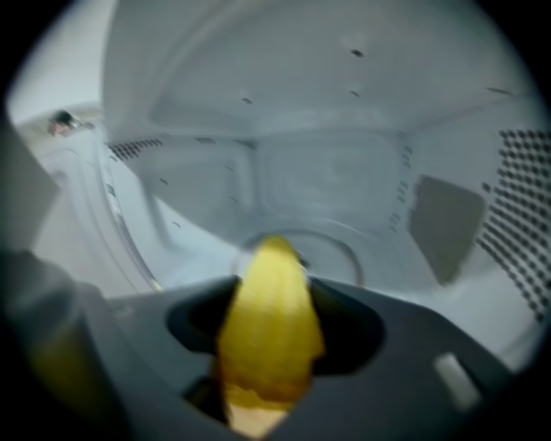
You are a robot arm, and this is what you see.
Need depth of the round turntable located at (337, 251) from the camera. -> 179 millimeters.
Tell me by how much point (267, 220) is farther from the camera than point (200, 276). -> 129 millimeters.
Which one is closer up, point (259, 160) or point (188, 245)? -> Point (188, 245).
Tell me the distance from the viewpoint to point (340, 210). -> 234 millimeters.
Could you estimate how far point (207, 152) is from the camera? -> 189 millimeters.
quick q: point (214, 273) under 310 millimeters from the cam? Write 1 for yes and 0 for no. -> 1
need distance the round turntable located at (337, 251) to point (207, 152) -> 258 millimeters.
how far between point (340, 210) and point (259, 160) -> 204 millimeters.
